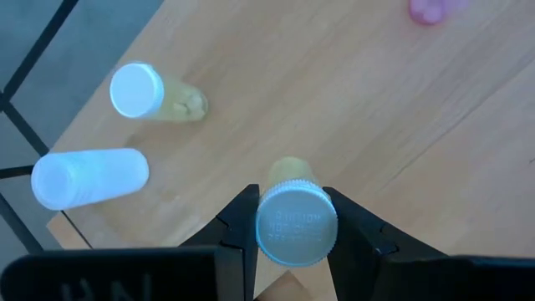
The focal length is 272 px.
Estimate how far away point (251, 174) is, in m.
0.18
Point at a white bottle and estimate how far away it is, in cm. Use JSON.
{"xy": [88, 177], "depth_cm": 14.9}
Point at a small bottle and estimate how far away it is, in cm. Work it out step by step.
Position in the image: (292, 218)
Edge pixels: (260, 202), (337, 225)
Span in pixels = √((337 − 260)² + (225 − 202)²) = 80 px
Actual span ≈ 2.4 cm
Depth = focal length × actual span ÷ span in pixels = 272 × 2.4 ÷ 80 = 8.2 cm
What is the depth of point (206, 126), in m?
0.19
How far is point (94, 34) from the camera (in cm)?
134.3
